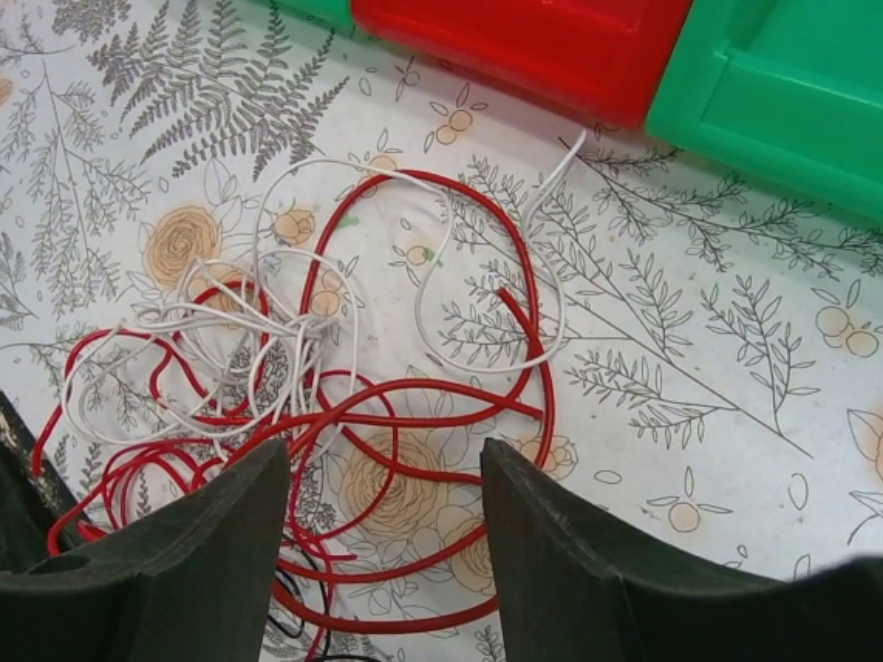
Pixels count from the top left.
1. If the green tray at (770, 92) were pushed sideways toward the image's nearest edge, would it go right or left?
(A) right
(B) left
A
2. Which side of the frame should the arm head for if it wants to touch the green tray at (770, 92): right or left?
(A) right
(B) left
A
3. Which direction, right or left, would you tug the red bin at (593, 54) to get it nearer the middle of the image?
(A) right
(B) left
B
